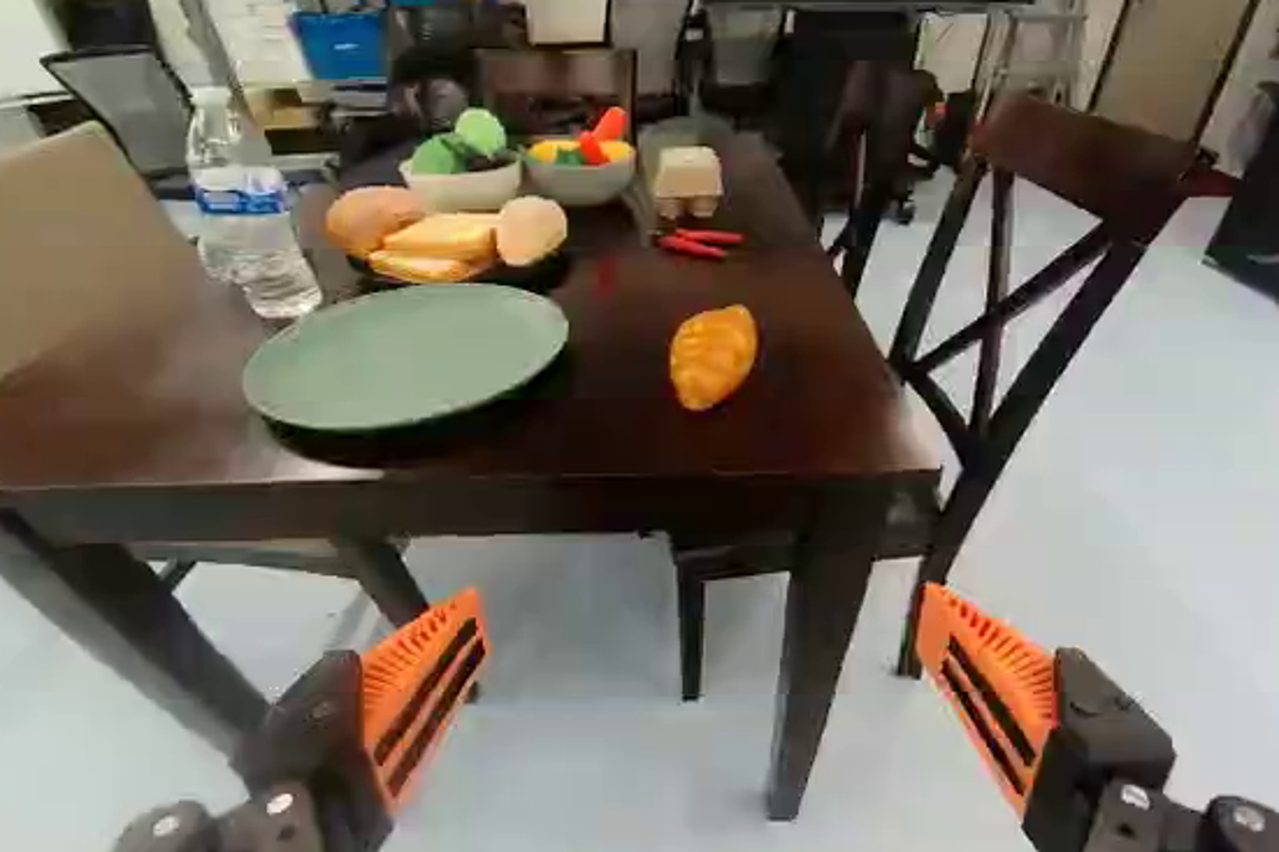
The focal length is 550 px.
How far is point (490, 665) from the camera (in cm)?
103.2
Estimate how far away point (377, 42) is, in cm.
284.9
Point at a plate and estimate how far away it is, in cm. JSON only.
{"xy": [412, 358], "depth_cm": 45.4}
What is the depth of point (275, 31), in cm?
277.5
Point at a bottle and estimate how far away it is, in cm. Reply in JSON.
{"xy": [256, 217], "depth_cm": 46.3}
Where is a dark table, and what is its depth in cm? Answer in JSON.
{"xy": [609, 428], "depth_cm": 39.8}
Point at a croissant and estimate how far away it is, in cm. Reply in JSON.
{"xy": [713, 358], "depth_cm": 41.1}
